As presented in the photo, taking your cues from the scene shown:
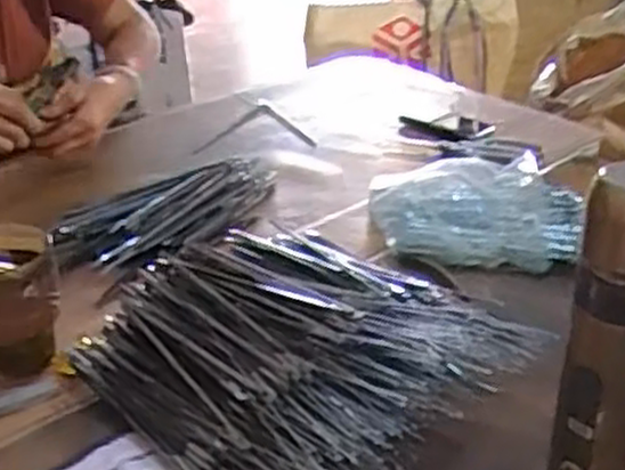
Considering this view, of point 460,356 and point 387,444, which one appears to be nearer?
point 387,444

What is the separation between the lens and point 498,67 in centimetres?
190.0

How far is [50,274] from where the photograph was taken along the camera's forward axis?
0.720 meters

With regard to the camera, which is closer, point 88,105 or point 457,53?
point 88,105

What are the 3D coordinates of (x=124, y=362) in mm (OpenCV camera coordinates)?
(-149, 101, 717)

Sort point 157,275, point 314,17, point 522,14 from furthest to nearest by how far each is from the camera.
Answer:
1. point 522,14
2. point 314,17
3. point 157,275

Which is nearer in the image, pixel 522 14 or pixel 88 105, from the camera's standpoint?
pixel 88 105

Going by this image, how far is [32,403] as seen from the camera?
72.2 cm

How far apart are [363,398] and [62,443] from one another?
0.235 meters

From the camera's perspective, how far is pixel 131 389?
70.0cm

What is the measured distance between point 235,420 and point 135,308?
14.9 centimetres

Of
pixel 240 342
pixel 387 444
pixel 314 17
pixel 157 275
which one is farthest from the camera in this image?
pixel 314 17

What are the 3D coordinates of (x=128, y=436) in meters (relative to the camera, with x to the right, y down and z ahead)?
(-0.136, 0.149, 0.666)

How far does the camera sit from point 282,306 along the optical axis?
68.5 cm

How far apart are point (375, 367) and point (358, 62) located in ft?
3.056

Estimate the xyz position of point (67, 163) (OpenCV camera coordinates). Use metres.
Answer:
(-0.310, -0.091, 1.144)

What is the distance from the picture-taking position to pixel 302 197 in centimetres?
105.4

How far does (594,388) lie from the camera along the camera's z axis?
21.60 inches

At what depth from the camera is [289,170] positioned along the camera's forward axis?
112.3 cm

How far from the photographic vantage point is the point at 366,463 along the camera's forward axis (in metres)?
0.614

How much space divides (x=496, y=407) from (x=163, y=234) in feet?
1.375

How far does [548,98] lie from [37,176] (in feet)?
2.663

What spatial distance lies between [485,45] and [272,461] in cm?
139.5
